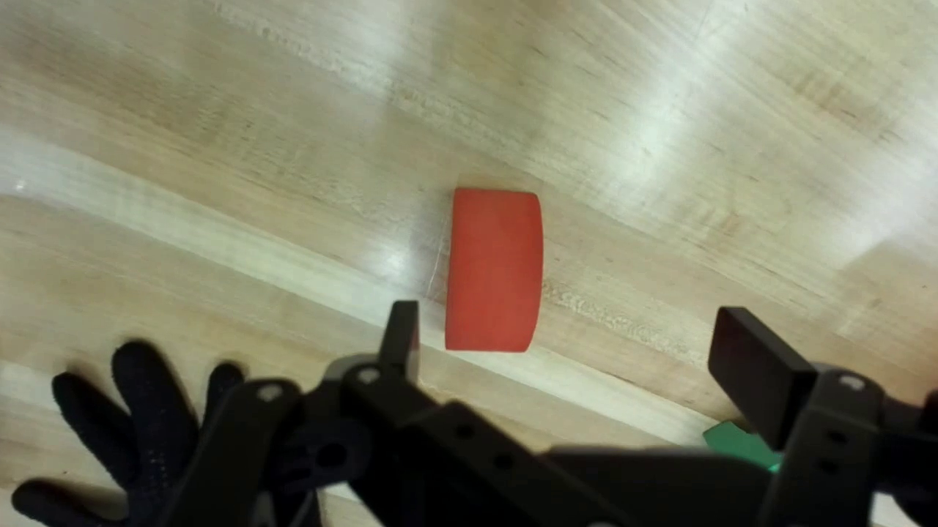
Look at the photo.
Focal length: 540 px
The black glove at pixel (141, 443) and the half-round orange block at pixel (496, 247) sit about 22 cm from each other.
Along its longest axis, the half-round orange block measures 7 cm.
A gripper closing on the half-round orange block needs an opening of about 4 cm.
